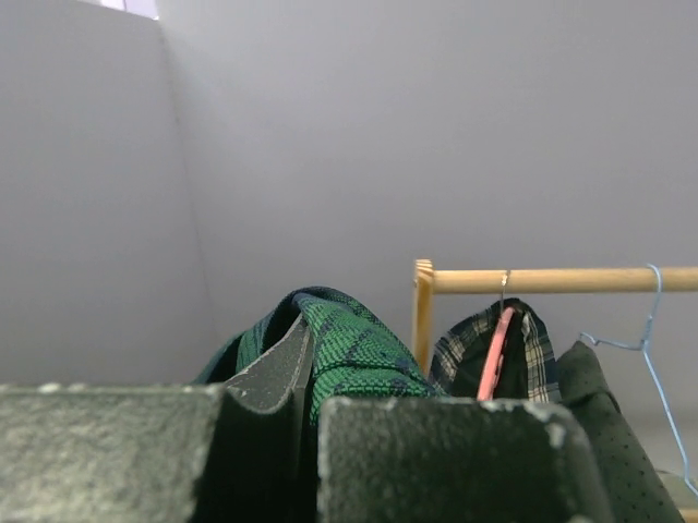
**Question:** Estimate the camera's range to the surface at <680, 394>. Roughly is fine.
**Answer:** 83 centimetres

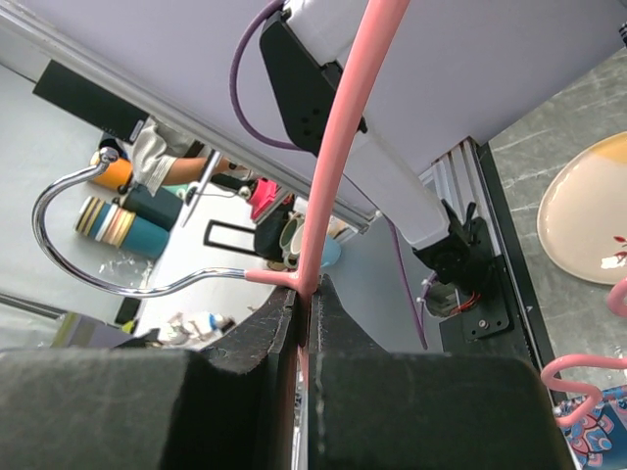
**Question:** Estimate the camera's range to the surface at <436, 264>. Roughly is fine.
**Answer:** 53 centimetres

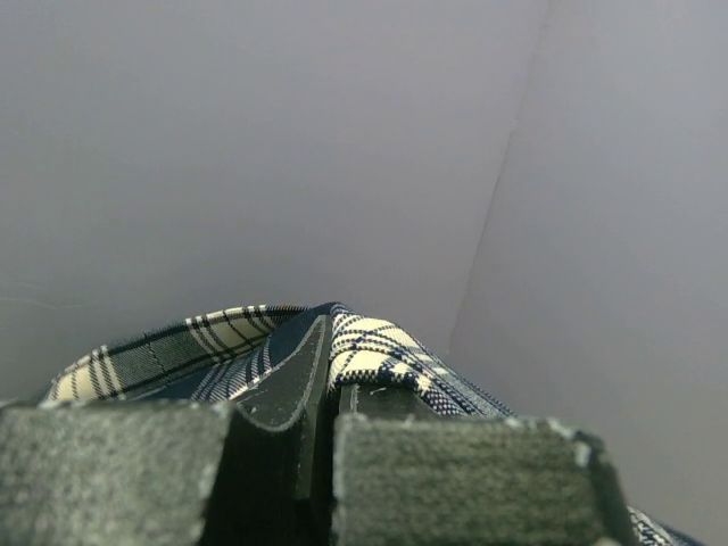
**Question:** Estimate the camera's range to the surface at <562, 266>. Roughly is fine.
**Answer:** 45 centimetres

